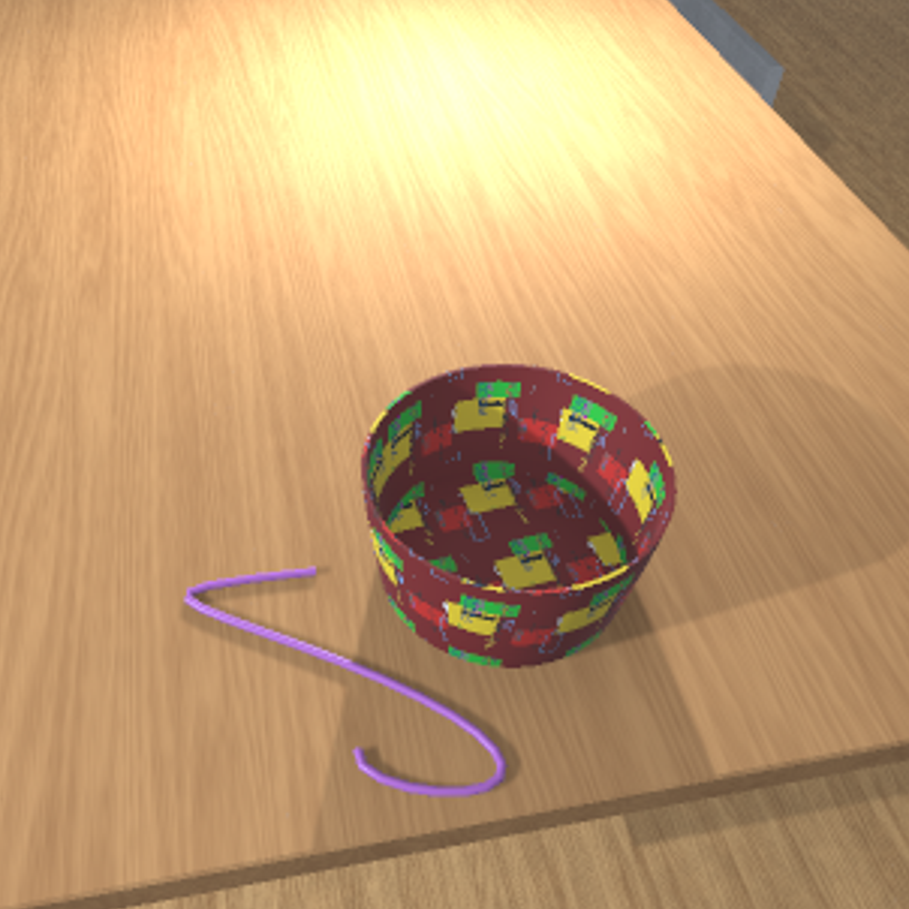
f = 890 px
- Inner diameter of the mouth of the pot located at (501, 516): 16.8 centimeters
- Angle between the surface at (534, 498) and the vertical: 89 degrees
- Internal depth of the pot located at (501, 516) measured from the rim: 8.4 centimeters
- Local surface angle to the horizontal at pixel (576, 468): 82 degrees
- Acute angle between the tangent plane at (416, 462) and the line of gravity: 7 degrees
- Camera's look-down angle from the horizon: 46 degrees
